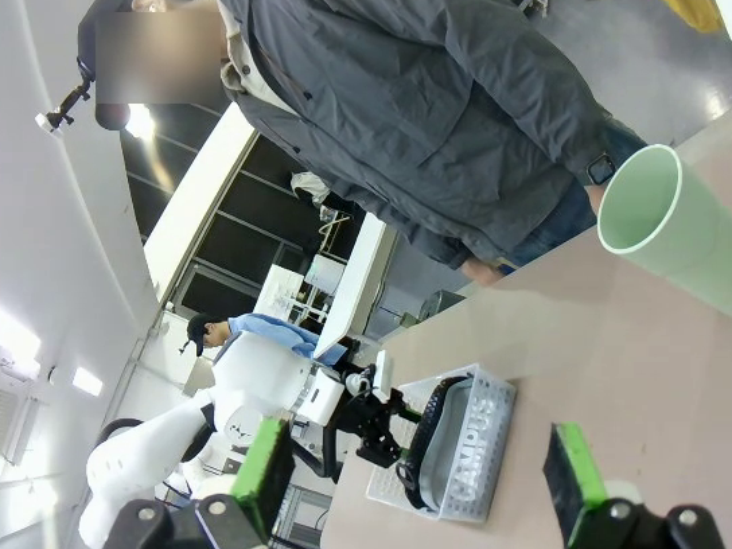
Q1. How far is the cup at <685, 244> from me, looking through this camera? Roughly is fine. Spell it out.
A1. twenty-nine centimetres

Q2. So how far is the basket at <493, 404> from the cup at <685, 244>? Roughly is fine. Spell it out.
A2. forty-two centimetres

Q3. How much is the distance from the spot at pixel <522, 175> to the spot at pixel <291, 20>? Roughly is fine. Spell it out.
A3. forty-one centimetres

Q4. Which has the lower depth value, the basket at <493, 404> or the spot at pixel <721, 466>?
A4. the spot at pixel <721, 466>

